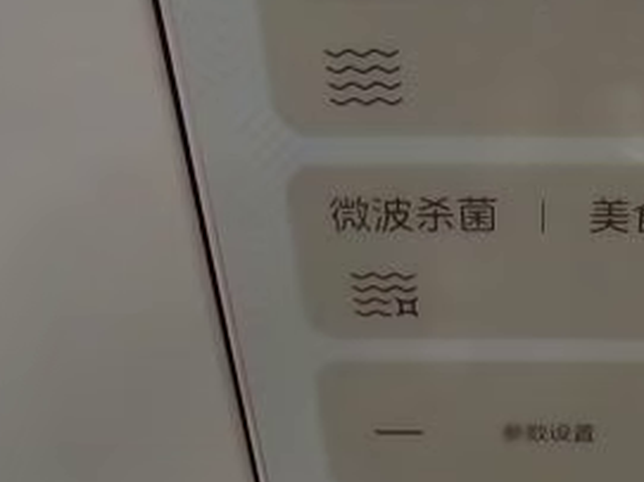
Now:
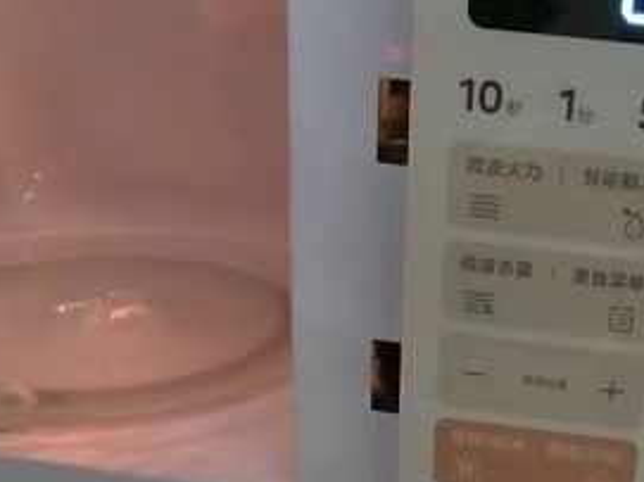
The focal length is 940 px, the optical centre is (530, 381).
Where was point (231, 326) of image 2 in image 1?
hidden
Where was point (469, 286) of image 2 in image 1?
[359, 264]
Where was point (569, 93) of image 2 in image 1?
out of view
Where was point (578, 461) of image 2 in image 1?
out of view
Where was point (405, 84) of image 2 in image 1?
out of view
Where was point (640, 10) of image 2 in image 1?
out of view
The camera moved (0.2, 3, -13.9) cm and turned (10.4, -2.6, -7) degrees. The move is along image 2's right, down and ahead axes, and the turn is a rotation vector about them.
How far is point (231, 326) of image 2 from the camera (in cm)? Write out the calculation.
Match in image 1: hidden, so can't triangulate
Estimated depth ≈ 43.7 cm
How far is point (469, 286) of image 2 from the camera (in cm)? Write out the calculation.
Match in image 1: (359, 264)
Lens distortion: small
Without the rotation = (359, 264) rotated by (-10.4, 2.6, 7) degrees = (409, 418)
Disparity in y = 418 - 286 = 132 px
Pixels from centre = 418 - 381 = 37 px
Depth = (focal length * move down - pixels from centre * move ahead) / disparity = (940 * 3 - 37 * (-13.9)) / 132 = (2820 - (-514.3)) / 132 = 3334.3 / 132 = 25.3 cm
